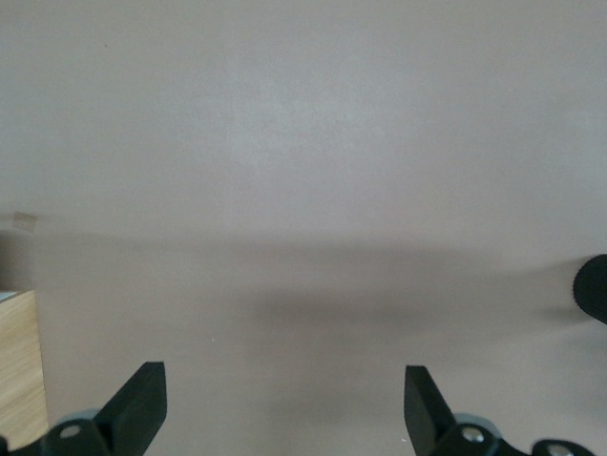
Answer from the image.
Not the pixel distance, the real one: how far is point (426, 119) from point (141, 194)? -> 0.397 m
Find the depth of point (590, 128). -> 0.533 m
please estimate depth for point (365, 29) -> 0.520 m
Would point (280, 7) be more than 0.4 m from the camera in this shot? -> Yep
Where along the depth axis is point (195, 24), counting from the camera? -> 0.523 m
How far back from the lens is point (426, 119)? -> 0.535 m
